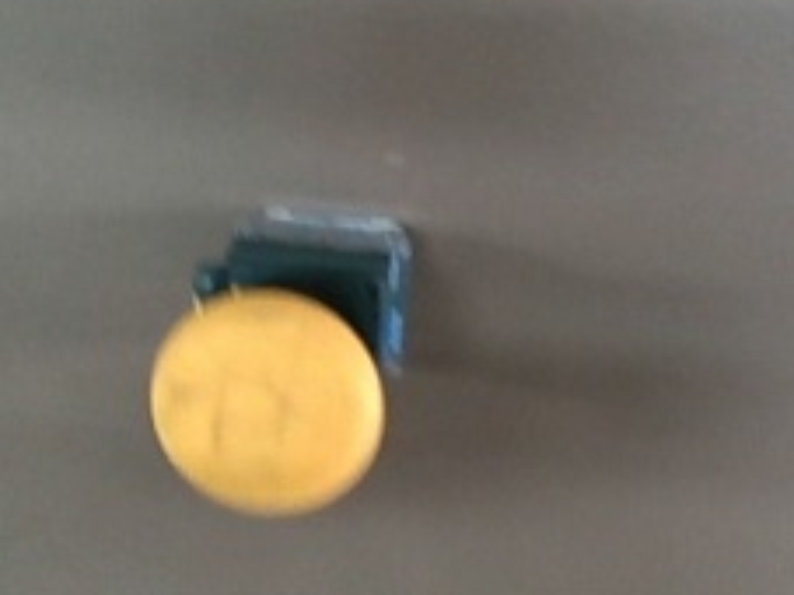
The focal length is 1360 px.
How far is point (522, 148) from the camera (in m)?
0.30
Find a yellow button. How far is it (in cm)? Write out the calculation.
Pixel: (260, 383)
Edges: (184, 319), (352, 487)
Apparent size = √((352 - 184)² + (487 - 319)²) = 238 px
Real size ≈ 4.1 cm
Distance = focal length · real size / apparent size = 1360 · 4.1 / 238 = 23.4 cm
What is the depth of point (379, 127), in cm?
29.6
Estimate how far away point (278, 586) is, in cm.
32.1
